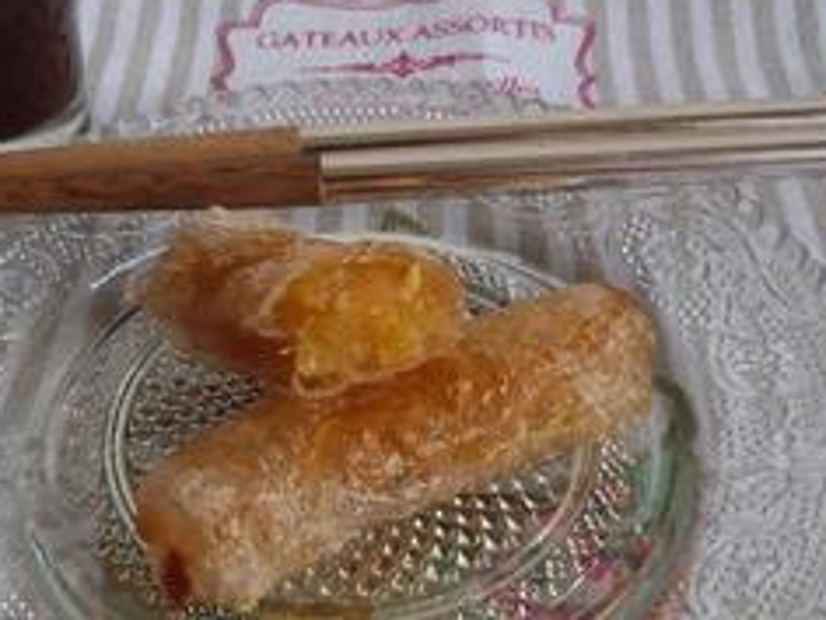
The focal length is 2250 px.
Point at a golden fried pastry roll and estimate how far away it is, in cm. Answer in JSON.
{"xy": [393, 443], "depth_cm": 34.6}
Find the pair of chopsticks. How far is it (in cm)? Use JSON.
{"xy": [400, 162], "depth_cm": 36.6}
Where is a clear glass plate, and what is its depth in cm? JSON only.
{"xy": [407, 611], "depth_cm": 33.6}
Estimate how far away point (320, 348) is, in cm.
34.4
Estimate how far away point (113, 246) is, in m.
0.408
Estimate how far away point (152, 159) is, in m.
0.374
